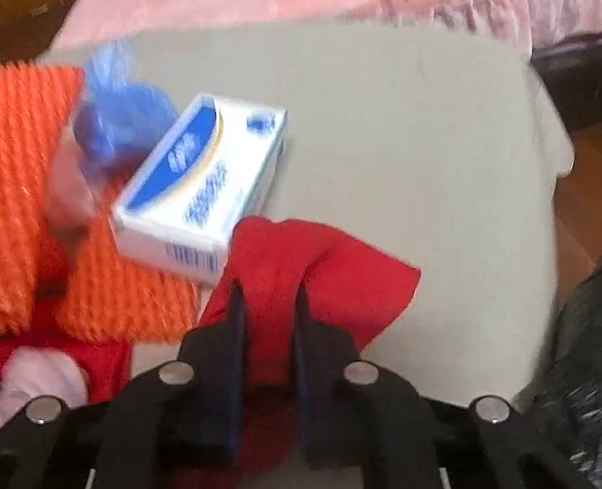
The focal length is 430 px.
Point to a red cloth, then give the depth in mm. Answer: <321, 268>, 122 millimetres
From where this photo was taken, how far away is the pink scrap at <14, 393> in mm? Answer: ~133 millimetres
